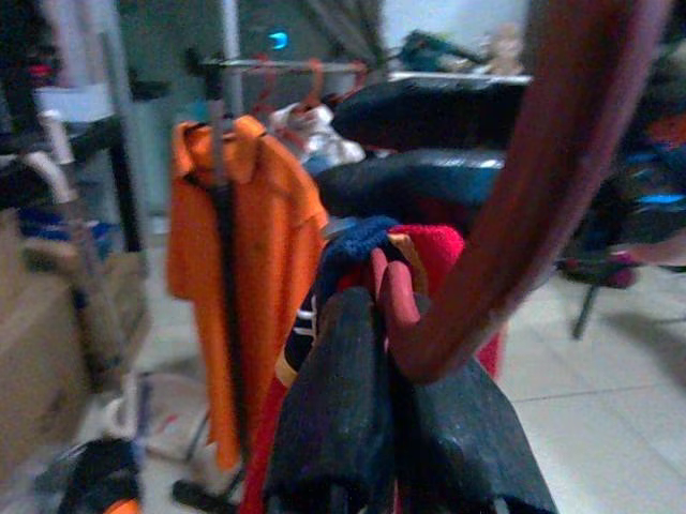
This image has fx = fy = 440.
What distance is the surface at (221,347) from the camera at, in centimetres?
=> 73.1
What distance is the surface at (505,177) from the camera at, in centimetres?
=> 5.2
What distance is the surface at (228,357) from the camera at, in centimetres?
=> 73.8
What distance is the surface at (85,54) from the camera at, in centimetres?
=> 126.3
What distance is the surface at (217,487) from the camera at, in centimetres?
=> 95.3
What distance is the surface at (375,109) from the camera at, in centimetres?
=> 14.9
